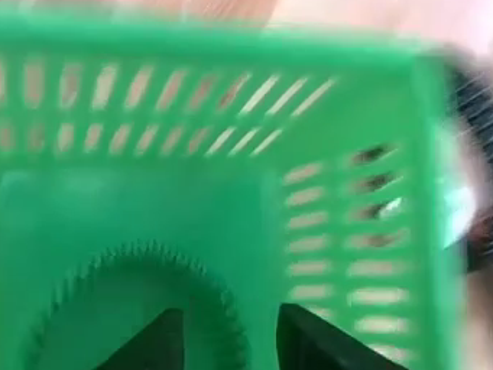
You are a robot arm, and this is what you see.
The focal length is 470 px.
Prompt: Using the camera on the wrist, should the hand be nudged up or down to point right at the basket near (100,168)?
Response: Up

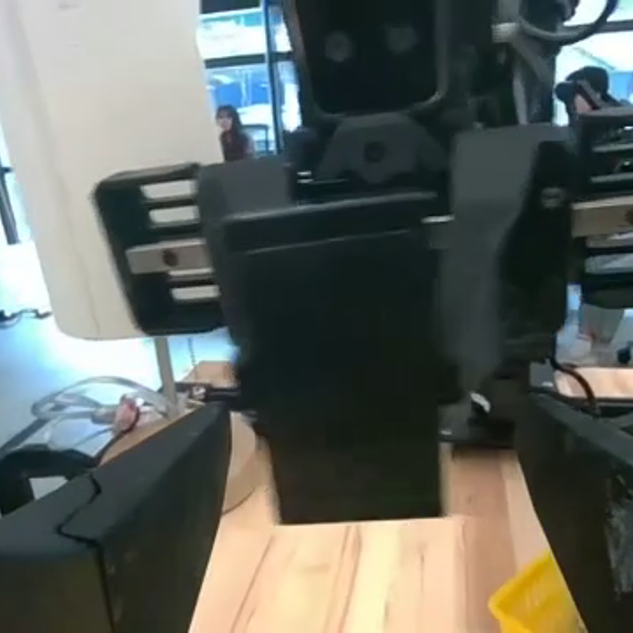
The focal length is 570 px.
Prompt: Using the camera on the wrist, should the hand be nudged up or down to point right at the yellow basket near (530,603)?
Response: Down

